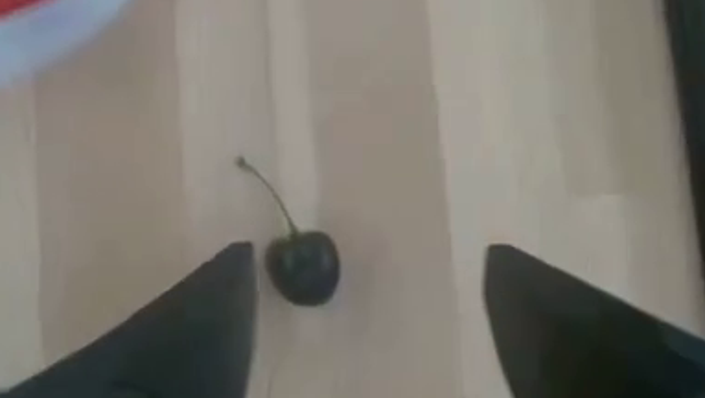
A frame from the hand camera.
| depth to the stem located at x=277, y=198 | 21.1 cm |
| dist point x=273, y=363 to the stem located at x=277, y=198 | 5.9 cm |
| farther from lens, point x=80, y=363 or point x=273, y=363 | point x=273, y=363 |
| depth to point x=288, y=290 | 20.2 cm |
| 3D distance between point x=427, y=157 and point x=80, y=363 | 17.7 cm |
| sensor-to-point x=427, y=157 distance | 22.6 cm |
